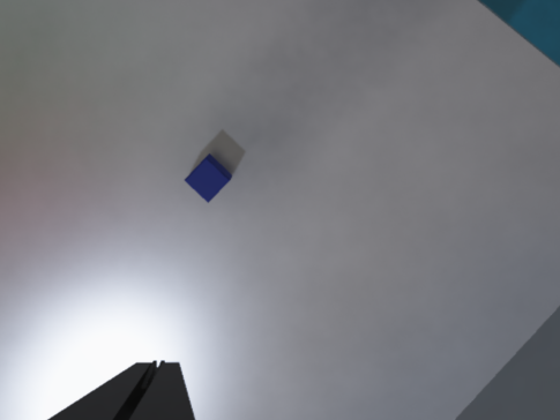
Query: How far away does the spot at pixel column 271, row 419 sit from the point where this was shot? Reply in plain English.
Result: 401 millimeters from the camera.
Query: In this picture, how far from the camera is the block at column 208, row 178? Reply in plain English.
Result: 333 millimeters or so.
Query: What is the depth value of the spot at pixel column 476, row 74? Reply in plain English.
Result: Maybe 348 millimeters.
